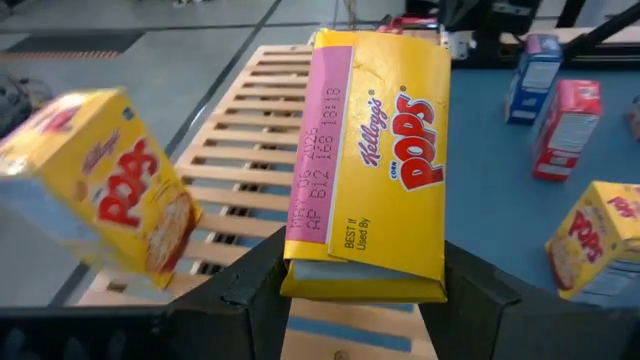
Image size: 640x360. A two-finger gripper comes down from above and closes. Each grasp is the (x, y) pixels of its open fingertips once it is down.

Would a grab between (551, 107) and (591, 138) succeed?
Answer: No

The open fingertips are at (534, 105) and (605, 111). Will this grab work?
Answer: Yes

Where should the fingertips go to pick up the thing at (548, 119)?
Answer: [[535, 109], [605, 119]]

